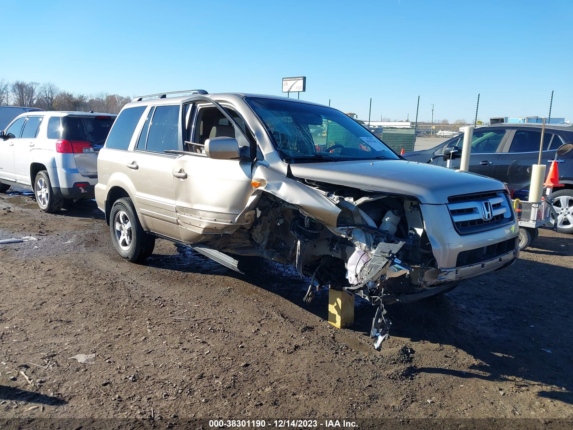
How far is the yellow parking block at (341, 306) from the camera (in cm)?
416.8
